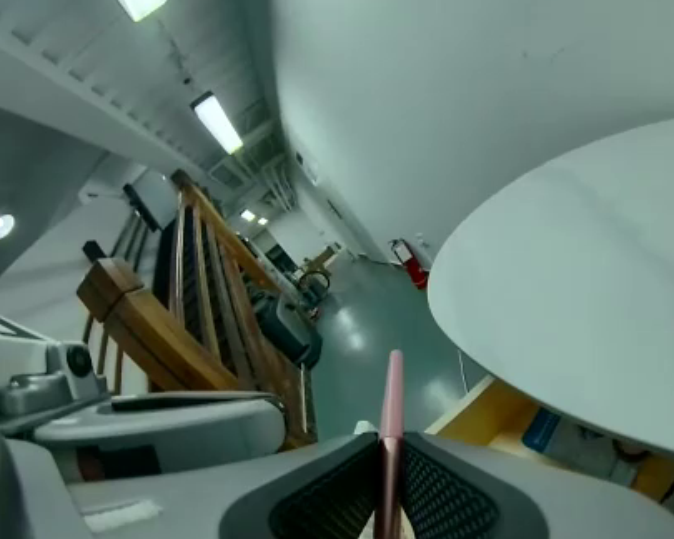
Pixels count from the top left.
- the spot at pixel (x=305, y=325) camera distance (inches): 98.3
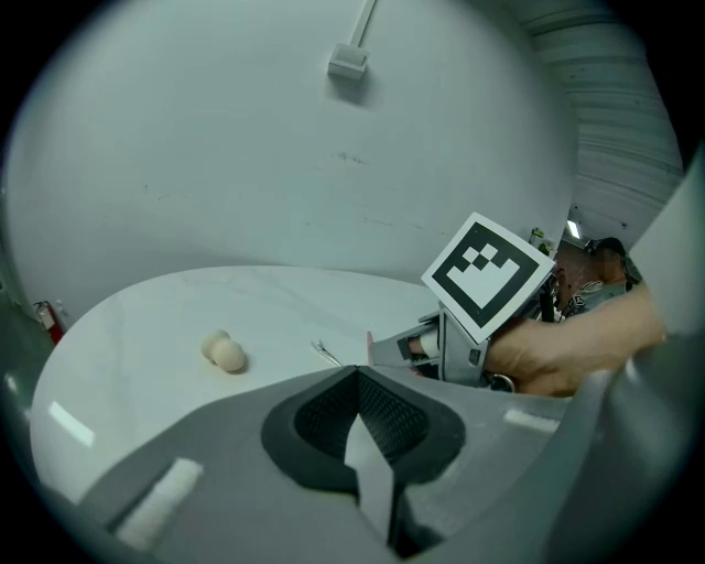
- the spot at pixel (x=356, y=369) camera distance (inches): 4.0
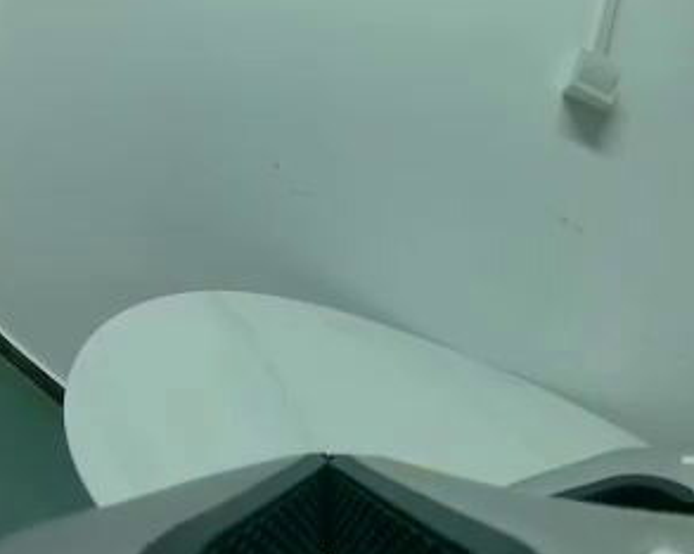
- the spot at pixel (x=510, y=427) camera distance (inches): 18.4
